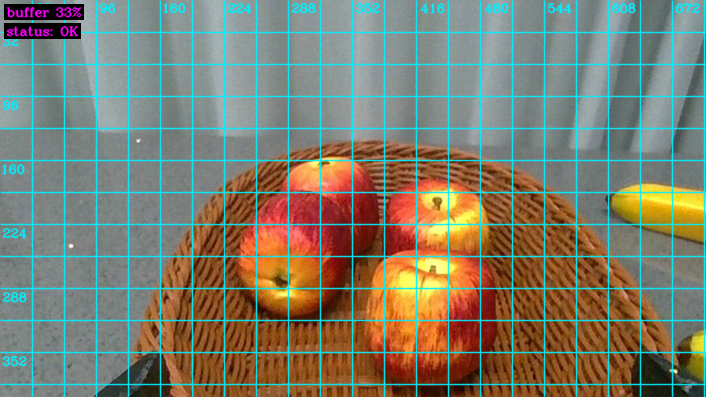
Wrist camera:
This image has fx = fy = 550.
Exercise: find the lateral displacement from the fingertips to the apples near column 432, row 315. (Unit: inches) 1.3 inches right or so.
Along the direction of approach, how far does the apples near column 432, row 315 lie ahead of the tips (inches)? Around 5.0 inches forward.
